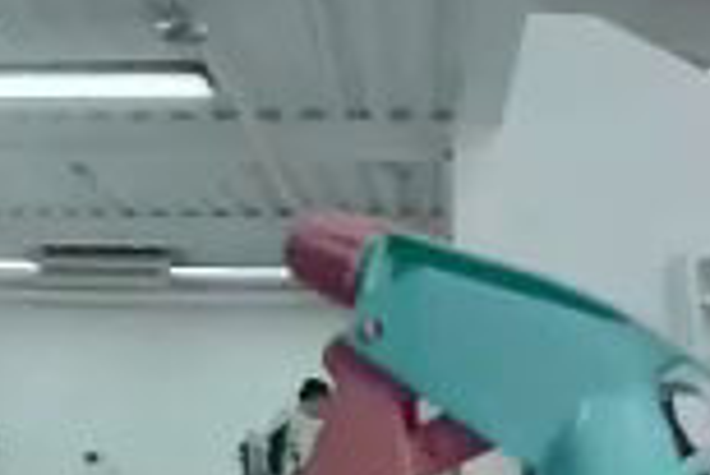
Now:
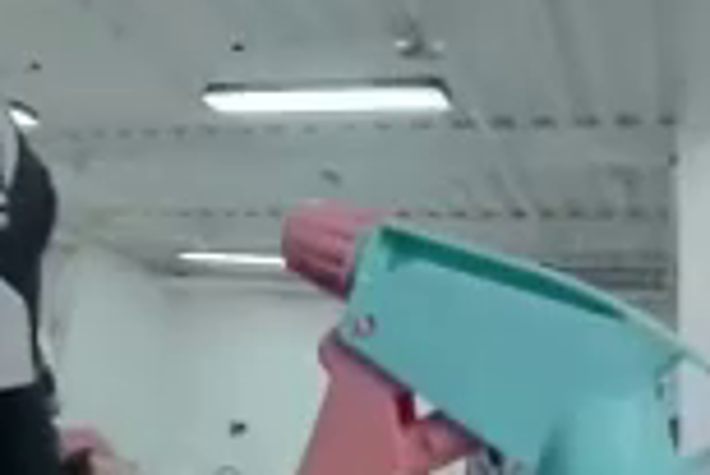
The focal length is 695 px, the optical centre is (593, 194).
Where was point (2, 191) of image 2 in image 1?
out of view
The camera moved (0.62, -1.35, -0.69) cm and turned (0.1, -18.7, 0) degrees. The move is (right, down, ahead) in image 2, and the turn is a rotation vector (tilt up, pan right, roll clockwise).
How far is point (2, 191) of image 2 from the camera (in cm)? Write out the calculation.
Match in image 1: out of view, so can't triangulate
Estimated depth ≈ 25.5 cm
